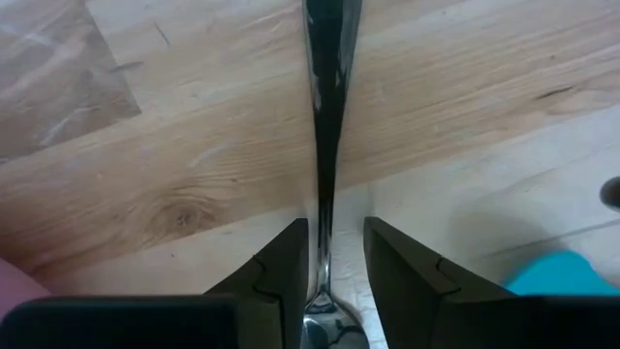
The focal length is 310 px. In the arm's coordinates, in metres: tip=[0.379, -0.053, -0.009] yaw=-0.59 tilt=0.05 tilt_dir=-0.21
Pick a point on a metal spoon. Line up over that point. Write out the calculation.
Metal spoon: pixel (332, 328)
Where the gripper would land: (340, 228)
Error right in the picture ≈ -0.003 m
Error up in the picture ≈ -0.039 m
Picture right, in the arm's axes = (cos(yaw), sin(yaw)) = (cos(-0.59), sin(-0.59)) = (0.831, -0.556)
Picture up, in the arm's axes = (-sin(yaw), cos(yaw)) = (0.556, 0.831)
Move = error right × picture right + error up × picture up = -0.003 × (0.831, -0.556) + (-0.039) × (0.556, 0.831) = (-0.024, -0.031) m
Target = tip + move = (0.379, -0.053) + (-0.024, -0.031) = (0.355, -0.084) m
Length of the move = √((-0.024)² + (-0.031)²) = 0.039 m
Lined up already (within 0.02 m)? 0.039 ≥ 0.02, so no
